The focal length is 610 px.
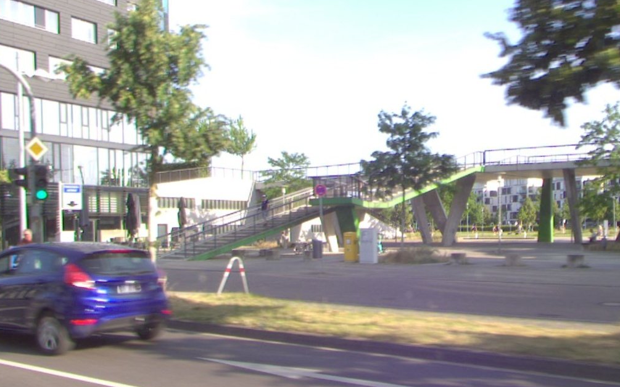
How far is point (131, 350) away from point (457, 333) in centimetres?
451

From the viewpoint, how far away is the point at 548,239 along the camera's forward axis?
172 ft

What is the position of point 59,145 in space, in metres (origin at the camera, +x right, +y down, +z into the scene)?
(-19.12, -3.43, 50.23)

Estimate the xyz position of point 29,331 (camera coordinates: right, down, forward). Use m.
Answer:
(-3.77, 1.82, 8.71)

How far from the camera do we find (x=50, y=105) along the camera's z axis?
5143cm

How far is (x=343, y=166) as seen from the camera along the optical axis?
56.7m

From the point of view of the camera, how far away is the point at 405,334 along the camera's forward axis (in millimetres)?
8240

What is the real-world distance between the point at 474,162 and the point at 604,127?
1253cm

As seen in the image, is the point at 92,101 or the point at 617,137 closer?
the point at 92,101

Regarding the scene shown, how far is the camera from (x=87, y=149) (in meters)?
50.9

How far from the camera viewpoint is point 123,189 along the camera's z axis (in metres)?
51.8

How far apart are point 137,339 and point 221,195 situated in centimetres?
5089

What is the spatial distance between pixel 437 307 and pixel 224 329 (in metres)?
5.70

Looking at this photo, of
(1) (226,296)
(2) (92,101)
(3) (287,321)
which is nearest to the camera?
(3) (287,321)

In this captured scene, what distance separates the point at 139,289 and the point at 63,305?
36.4 inches

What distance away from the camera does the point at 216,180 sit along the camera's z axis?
59.7 metres

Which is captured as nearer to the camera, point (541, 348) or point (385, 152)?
point (541, 348)

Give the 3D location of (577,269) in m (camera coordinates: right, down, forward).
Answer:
(9.51, 2.59, 20.47)

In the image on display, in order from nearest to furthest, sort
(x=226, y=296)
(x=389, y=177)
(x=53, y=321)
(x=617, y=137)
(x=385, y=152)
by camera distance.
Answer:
(x=53, y=321)
(x=226, y=296)
(x=389, y=177)
(x=385, y=152)
(x=617, y=137)

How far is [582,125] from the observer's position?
120 ft

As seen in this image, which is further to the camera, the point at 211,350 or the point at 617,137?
the point at 617,137

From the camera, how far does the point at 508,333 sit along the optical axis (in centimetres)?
832

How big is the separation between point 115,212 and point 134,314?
44.9m
